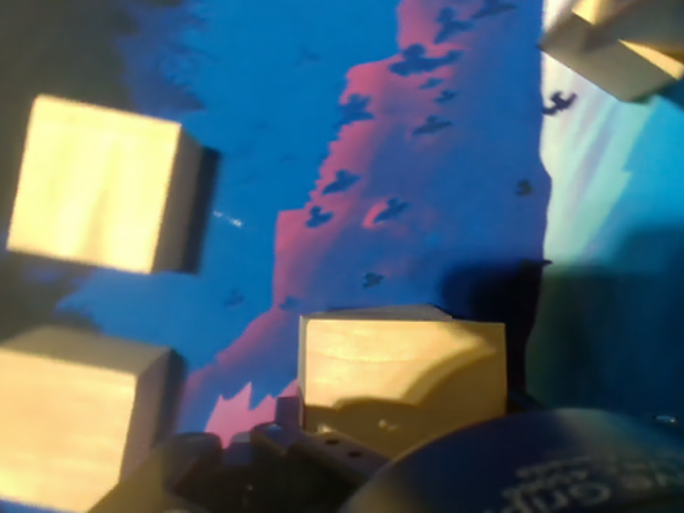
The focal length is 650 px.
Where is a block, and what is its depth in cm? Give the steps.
Pixel: (112, 160)
Endpoints: (92, 264), (120, 111)
Span in pixels = sqrt((120 - 92)^2 + (264 - 111)^2) = 156 px
Physical span ≈ 6.2 cm
Depth = focal length * physical span / span in pixels = 650 * 6.2 / 156 = 25.8 cm
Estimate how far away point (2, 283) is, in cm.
32.1
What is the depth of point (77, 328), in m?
0.319
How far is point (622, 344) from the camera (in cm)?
31.0
